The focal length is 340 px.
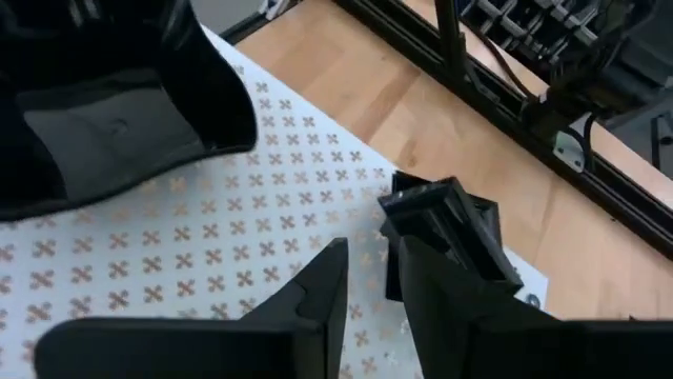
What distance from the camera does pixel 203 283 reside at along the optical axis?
13.4 centimetres

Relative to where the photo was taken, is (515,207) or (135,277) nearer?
(135,277)

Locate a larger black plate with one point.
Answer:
(106, 126)

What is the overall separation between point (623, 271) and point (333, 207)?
0.467m

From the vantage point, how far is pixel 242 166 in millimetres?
162

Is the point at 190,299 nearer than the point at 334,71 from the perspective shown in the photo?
Yes

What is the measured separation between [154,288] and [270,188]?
2.51 inches

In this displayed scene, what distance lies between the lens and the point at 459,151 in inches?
16.74

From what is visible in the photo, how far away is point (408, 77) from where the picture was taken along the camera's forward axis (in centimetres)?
45.3

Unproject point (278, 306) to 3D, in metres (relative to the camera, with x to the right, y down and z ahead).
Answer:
(-0.011, 0.021, 0.062)

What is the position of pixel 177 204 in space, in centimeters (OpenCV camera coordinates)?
(-6.9, 0.5, 14.4)

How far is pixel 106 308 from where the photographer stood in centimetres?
12.0

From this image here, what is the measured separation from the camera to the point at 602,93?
1.235 feet

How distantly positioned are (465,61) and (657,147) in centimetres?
295.6

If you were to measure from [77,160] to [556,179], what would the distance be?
1.745 feet

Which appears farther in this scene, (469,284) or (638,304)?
(638,304)

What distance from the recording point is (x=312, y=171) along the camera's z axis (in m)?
0.174

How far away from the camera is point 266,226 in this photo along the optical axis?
0.504 ft
